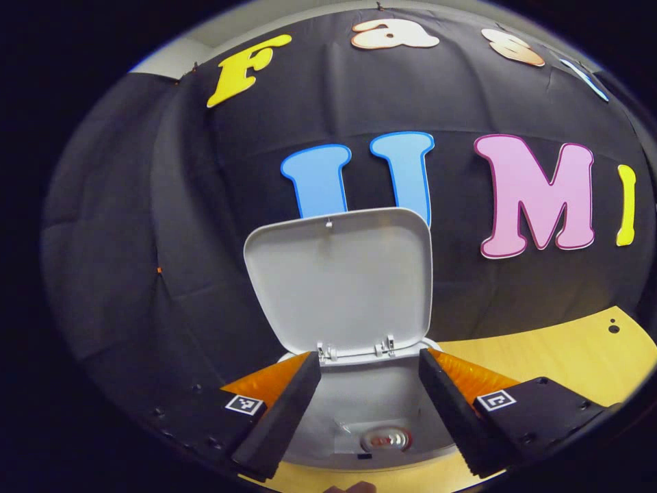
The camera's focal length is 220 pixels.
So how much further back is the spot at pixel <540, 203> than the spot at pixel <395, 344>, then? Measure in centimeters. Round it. Around 5 centimeters.
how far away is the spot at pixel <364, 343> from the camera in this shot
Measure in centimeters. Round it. Around 26 centimeters.
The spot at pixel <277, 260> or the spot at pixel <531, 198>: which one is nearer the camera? The spot at pixel <277, 260>.
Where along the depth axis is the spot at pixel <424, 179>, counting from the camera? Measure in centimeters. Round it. Around 41 centimeters.
